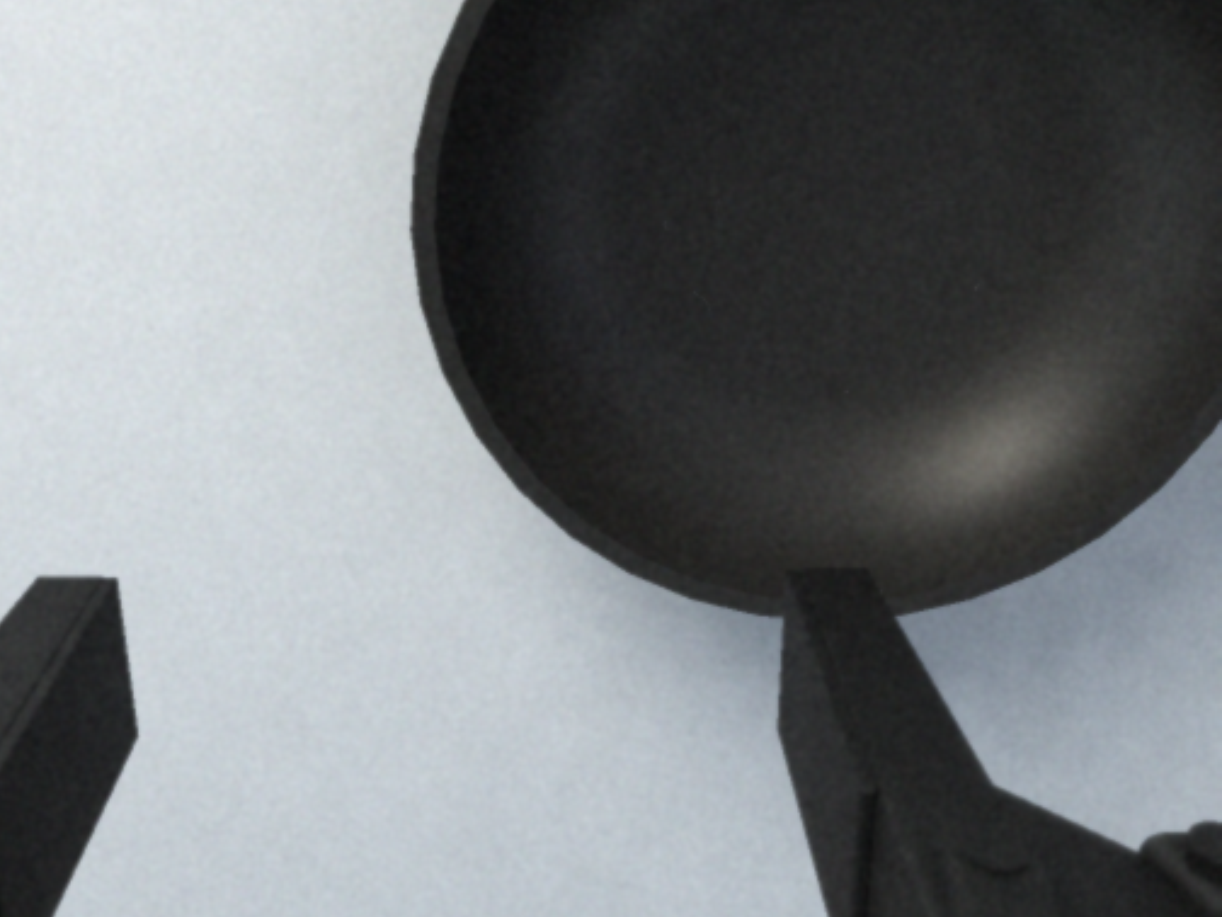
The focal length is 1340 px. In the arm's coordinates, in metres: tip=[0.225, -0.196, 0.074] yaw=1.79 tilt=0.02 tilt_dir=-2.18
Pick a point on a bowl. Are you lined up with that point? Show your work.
Bowl: at (840, 180)
Going straight down, the gripper lands at: (493, 391)
Error right in the picture ≈ 0.050 m
Error up in the picture ≈ 0.033 m
Picture right, in the arm's axes = (cos(yaw), sin(yaw)) = (cos(1.79), sin(1.79)) = (-0.217, 0.976)
Picture up, in the arm's axes = (-sin(yaw), cos(yaw)) = (-0.976, -0.217)
Move = error right × picture right + error up × picture up = 0.050 × (-0.217, 0.976) + 0.033 × (-0.976, -0.217) = (-0.043, 0.042) m
Target = tip + move = (0.225, -0.196) + (-0.043, 0.042) = (0.182, -0.154) m
Length of the move = √((-0.043)² + 0.042²) = 0.060 m
Lined up (within 0.02 m)? 0.060 ≥ 0.02, so no
